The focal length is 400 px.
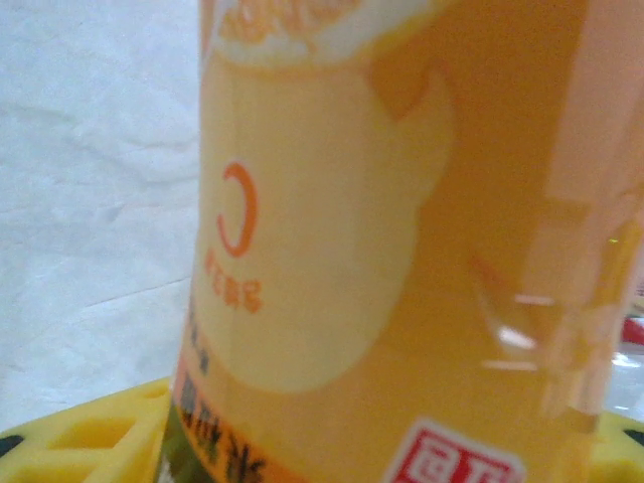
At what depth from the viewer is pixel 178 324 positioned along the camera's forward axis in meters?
0.217

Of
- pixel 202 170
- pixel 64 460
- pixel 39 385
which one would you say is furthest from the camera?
pixel 202 170

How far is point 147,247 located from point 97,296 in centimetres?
3.6

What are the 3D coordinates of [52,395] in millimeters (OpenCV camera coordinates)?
(-127, 74, 189)

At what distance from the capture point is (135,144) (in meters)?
0.236

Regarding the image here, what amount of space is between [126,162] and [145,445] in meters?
0.207

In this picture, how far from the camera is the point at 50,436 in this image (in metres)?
0.061

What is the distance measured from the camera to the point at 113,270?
8.39 inches

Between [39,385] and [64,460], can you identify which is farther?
[39,385]

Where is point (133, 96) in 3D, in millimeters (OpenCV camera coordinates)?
(-114, -91, 244)

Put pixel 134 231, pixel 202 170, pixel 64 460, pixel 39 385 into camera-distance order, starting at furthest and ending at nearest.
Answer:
pixel 202 170, pixel 134 231, pixel 39 385, pixel 64 460

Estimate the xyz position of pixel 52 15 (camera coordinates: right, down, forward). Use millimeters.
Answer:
(-162, -140, 241)

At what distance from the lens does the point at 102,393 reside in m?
0.196

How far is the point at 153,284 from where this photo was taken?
0.218 meters

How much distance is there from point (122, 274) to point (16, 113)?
10.9 centimetres

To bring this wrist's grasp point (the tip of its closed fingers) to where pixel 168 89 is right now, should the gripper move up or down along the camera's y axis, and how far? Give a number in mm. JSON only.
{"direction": "up", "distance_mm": 134}

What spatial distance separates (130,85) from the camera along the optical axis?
245 mm

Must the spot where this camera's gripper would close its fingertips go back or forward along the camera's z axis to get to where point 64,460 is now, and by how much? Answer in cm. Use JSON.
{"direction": "back", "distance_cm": 3.7}

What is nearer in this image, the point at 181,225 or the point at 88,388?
the point at 88,388

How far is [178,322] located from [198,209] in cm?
6.7

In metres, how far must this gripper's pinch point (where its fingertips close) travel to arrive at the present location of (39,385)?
0.168

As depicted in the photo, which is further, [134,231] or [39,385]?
[134,231]

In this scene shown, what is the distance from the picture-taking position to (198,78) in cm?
26.1

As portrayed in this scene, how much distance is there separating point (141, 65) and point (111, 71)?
1.9 cm

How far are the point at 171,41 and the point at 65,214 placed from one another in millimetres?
136

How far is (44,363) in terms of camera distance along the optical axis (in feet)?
0.628

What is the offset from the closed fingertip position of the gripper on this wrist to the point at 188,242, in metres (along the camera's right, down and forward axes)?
(-0.075, -0.036, 0.138)
